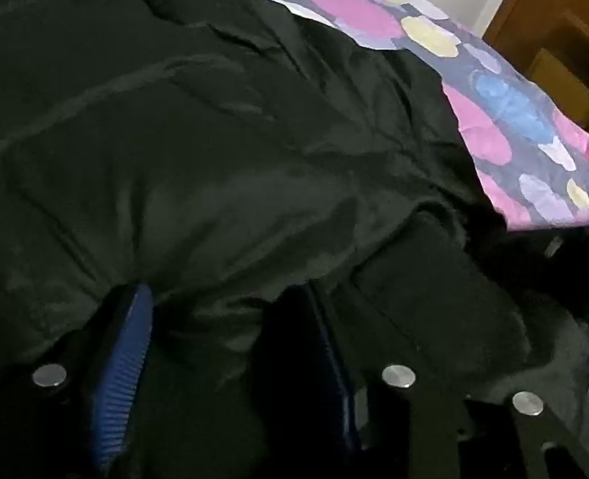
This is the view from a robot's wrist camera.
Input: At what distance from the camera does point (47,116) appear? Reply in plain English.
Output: Approximately 12.9cm.
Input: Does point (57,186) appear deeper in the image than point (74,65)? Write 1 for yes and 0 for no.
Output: 0
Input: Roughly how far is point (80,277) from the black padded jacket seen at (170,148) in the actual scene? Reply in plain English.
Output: Best guess: 5.0cm.
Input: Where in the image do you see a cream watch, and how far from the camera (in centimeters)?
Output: I can't answer that: there isn't a cream watch in the photo.
